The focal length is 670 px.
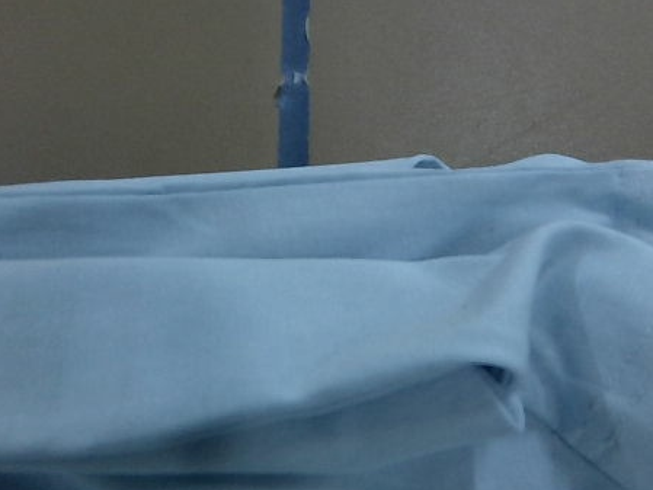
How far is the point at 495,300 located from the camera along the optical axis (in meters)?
0.176

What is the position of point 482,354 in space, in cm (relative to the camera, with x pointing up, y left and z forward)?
(-2.7, -3.9, 16.7)

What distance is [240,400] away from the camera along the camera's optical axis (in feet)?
0.556

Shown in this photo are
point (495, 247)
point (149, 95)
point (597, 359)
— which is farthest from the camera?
point (149, 95)

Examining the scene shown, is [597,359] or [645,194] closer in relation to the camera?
[597,359]

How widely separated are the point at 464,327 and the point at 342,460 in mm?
47

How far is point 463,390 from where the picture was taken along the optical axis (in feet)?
0.578

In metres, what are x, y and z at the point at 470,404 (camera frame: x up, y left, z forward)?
(-0.042, -0.038, 0.177)

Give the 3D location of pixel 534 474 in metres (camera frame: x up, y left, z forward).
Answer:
(-0.061, -0.055, 0.178)

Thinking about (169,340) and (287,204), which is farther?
(287,204)

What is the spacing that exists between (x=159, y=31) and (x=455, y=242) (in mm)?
129

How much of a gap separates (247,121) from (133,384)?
0.093m

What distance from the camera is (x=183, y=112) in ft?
0.731

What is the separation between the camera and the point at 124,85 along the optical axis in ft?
0.746

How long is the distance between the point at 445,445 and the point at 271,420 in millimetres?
46

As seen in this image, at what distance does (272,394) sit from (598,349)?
0.086m

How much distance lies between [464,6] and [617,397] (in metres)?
0.151

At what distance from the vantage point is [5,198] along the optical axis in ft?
0.664

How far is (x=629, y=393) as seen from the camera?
0.172m

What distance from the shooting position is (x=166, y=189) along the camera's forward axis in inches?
8.08

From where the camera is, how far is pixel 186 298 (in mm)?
183

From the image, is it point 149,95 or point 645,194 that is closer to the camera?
point 645,194

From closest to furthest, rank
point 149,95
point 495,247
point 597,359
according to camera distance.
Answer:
point 597,359, point 495,247, point 149,95
